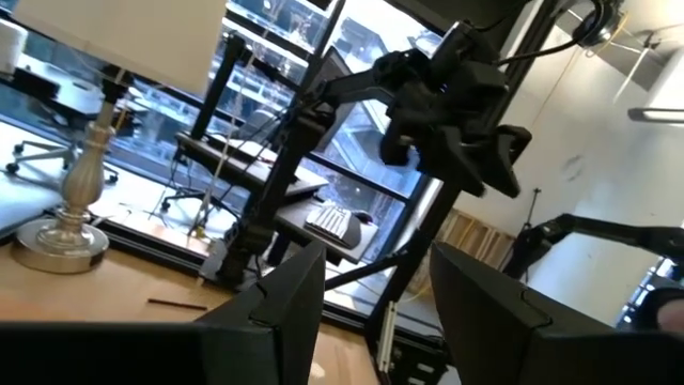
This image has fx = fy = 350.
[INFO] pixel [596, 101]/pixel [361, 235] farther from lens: Pixel [596, 101]
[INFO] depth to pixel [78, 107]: 1.72 metres
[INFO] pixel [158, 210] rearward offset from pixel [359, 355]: 2.06 metres
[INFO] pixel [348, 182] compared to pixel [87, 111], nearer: Pixel [87, 111]
